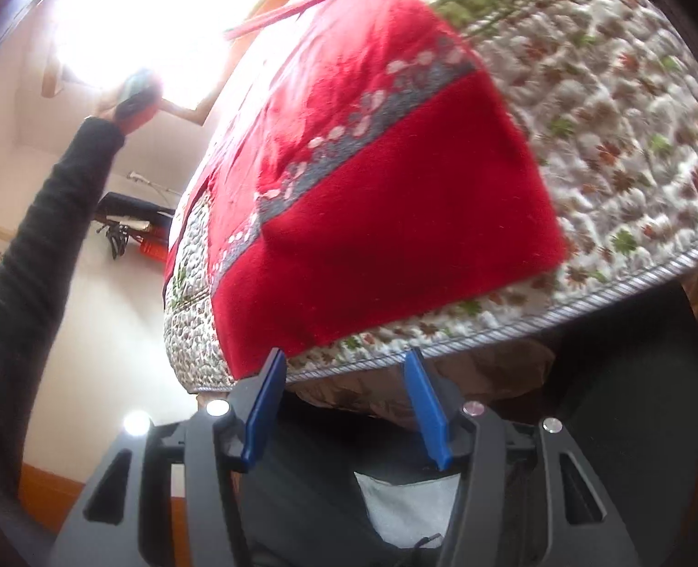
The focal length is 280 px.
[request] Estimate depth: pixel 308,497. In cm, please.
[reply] About 25.7 cm.
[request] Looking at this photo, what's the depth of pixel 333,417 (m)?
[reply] About 0.409 m.
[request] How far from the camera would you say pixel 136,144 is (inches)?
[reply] About 73.5 in.
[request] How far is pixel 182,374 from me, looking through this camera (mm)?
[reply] About 441 mm.
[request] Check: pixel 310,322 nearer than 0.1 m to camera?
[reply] No.
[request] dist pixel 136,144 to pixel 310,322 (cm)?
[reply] About 293.4 cm.
